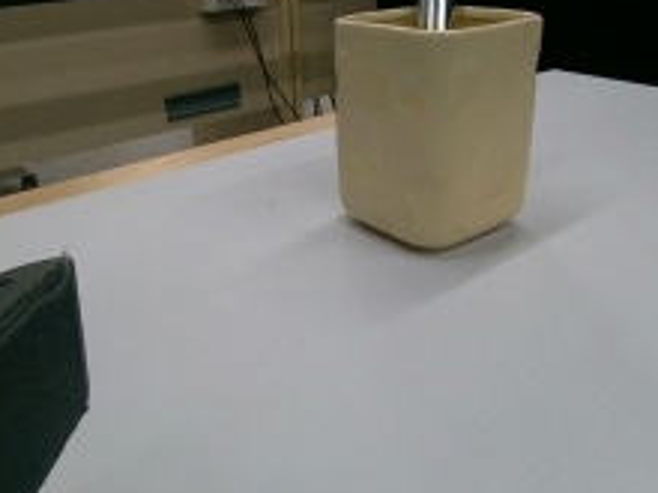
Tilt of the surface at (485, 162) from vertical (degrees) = 1°
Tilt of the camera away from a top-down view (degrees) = 63°
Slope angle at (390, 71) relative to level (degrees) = 89°
